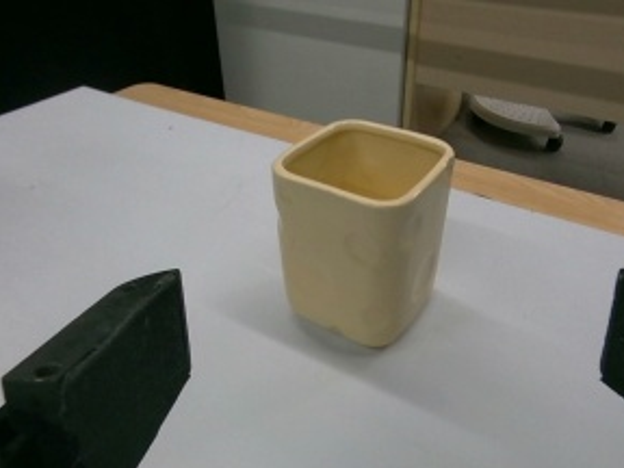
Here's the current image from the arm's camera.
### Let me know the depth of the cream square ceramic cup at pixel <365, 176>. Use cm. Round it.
30

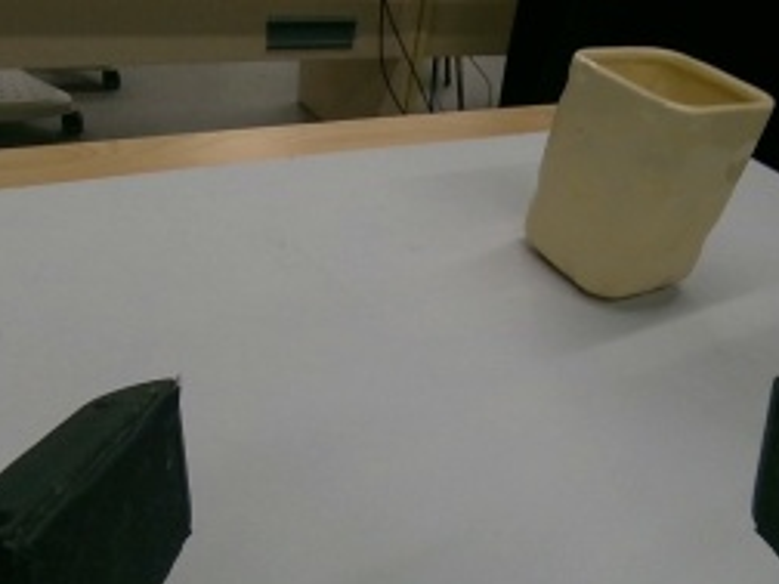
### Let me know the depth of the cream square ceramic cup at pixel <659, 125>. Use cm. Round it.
30

